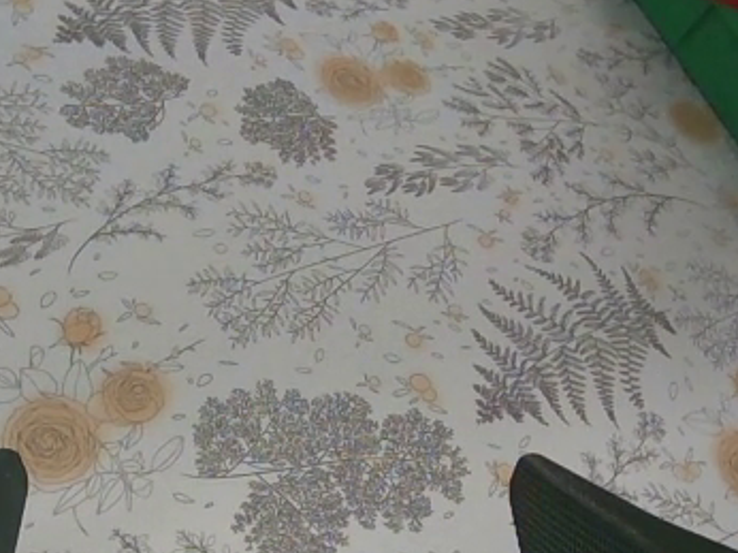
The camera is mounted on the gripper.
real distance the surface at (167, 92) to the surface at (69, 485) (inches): 9.0
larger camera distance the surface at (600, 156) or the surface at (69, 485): surface at (600, 156)
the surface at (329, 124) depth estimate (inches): 19.3
